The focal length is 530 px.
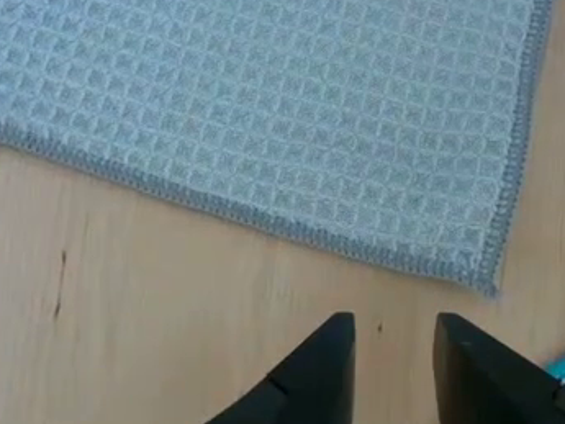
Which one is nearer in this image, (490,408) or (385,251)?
(490,408)

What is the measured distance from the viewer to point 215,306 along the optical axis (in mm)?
170

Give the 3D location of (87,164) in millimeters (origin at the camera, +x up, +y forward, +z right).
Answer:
(15, 182, -62)

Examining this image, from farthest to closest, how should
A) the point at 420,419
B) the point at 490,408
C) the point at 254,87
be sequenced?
the point at 254,87, the point at 420,419, the point at 490,408

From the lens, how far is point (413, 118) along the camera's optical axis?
0.18 meters

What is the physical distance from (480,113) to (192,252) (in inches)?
4.19

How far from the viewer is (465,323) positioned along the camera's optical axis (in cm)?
9.3

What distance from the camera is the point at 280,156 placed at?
177 millimetres

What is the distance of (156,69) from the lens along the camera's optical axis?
0.19m

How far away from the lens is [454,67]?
179mm

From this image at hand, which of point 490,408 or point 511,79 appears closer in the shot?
point 490,408

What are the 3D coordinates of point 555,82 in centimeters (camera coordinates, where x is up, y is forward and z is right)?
(4.5, 17.6, 9.5)

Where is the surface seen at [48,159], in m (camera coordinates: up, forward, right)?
(0.016, 0.183, -0.075)

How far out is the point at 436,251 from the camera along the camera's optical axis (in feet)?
0.55

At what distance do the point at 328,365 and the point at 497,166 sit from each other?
12.1 centimetres

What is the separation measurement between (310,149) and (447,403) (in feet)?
0.35

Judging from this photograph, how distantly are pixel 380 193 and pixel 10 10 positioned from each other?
0.14 metres

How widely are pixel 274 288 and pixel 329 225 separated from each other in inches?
1.07

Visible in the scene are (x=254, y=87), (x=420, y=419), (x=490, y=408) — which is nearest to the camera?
(x=490, y=408)

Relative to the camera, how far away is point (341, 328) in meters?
0.09

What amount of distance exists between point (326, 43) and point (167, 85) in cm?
5.5

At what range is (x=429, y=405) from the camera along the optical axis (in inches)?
6.28
